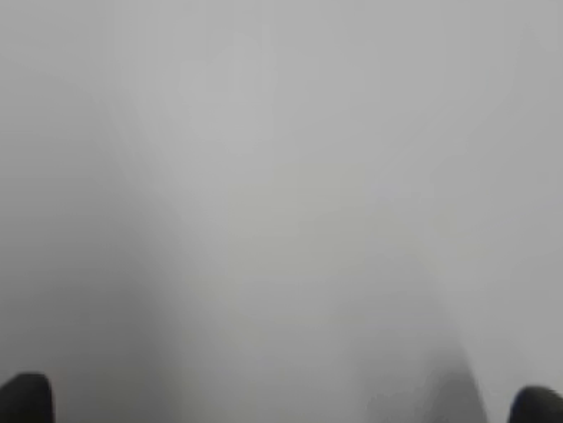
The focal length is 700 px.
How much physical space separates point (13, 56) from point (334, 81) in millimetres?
75

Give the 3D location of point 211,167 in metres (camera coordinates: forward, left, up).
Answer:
(0.156, 0.016, 0.010)

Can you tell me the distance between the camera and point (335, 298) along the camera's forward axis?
0.473 ft

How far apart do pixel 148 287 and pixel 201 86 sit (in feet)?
0.17

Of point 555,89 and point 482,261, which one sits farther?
point 555,89

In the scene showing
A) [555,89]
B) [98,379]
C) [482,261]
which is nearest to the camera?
[98,379]

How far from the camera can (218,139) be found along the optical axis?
15.9 centimetres

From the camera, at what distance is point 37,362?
0.13 m

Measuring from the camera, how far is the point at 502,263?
0.15 m

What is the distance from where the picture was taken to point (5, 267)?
0.14 m

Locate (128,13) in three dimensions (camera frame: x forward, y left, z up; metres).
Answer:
(0.173, 0.037, 0.048)

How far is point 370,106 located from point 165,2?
0.188ft

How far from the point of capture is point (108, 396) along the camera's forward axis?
0.13 m

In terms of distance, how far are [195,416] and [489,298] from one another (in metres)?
0.07

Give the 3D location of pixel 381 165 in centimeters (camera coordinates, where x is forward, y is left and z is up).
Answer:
(16.1, -2.3, 1.0)

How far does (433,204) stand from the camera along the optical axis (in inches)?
6.22

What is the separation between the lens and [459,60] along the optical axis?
0.587 feet

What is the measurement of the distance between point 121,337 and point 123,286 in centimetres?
1.1

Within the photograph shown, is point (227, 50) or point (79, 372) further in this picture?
point (227, 50)

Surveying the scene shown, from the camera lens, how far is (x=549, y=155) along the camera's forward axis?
168 millimetres

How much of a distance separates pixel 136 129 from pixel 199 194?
0.85 inches

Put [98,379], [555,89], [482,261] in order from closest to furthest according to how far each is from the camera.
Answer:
[98,379], [482,261], [555,89]

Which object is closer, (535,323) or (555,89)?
(535,323)
